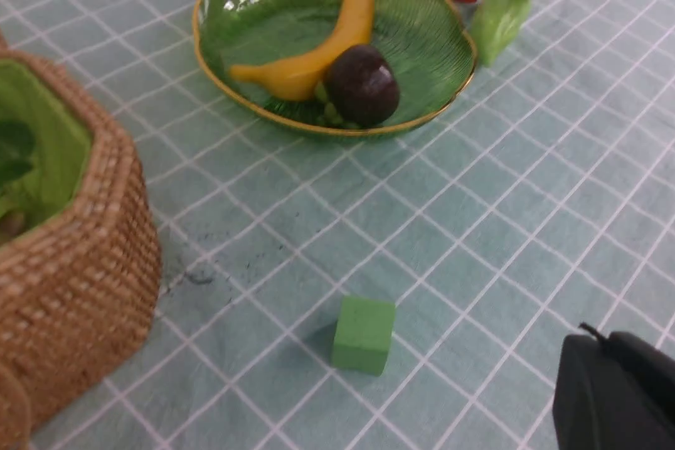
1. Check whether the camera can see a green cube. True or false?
True.
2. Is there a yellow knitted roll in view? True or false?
False.
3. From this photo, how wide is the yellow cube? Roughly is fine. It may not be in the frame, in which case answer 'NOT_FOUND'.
NOT_FOUND
